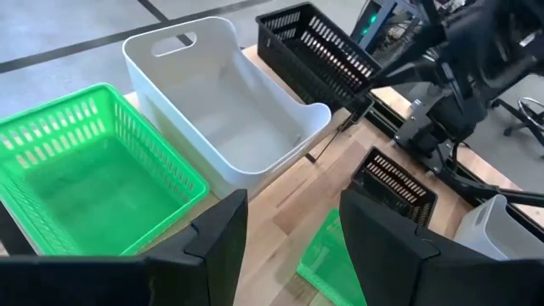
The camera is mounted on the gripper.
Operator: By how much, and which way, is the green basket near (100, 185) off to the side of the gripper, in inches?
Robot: 7 inches to the left
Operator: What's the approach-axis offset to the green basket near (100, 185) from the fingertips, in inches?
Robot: About 6 inches
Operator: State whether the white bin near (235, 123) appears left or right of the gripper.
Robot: Left
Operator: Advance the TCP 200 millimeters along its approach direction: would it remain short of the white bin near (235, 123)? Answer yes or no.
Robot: Yes
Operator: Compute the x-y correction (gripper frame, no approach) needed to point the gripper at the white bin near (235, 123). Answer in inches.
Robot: 2 inches to the left / 1 inch down
